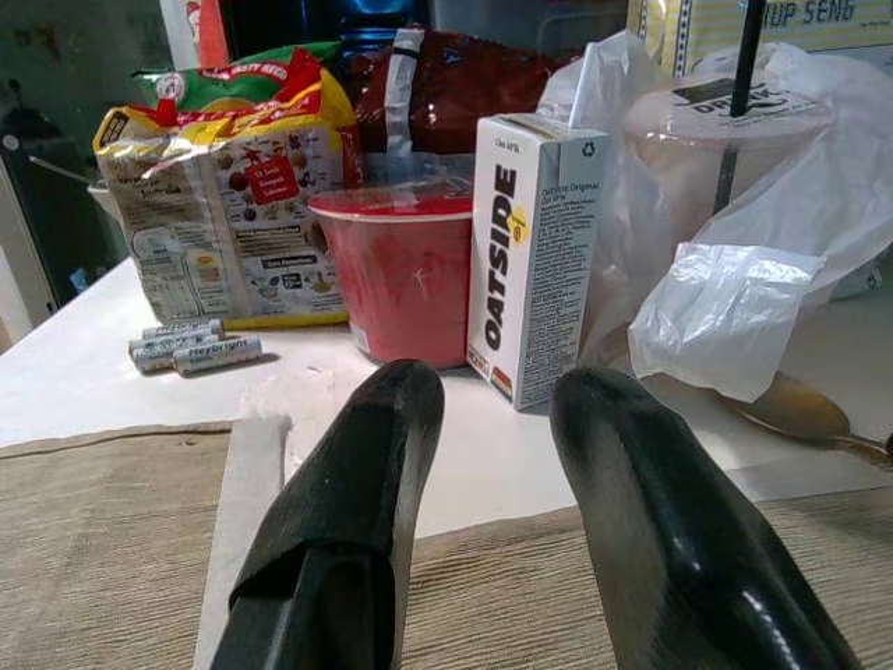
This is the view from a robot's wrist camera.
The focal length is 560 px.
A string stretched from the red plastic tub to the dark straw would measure 173 millimetres.
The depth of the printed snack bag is 340 millimetres.
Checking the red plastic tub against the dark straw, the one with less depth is the dark straw.
